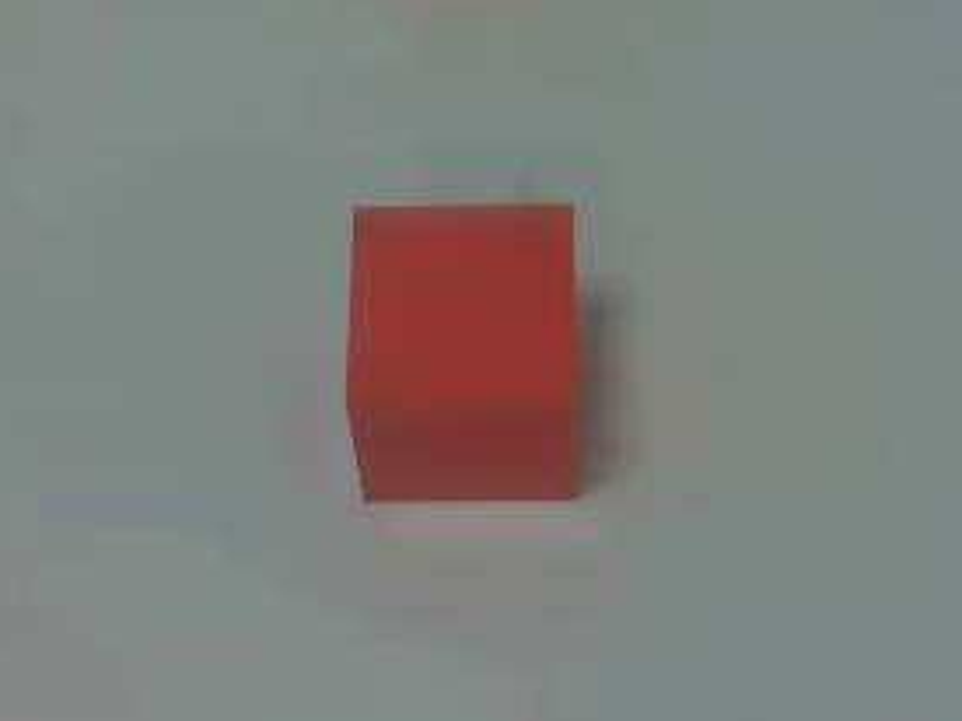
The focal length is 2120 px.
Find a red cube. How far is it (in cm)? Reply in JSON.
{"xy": [467, 292], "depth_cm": 37.5}
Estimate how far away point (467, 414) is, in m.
0.366
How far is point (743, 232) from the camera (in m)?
0.428
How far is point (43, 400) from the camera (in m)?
0.409
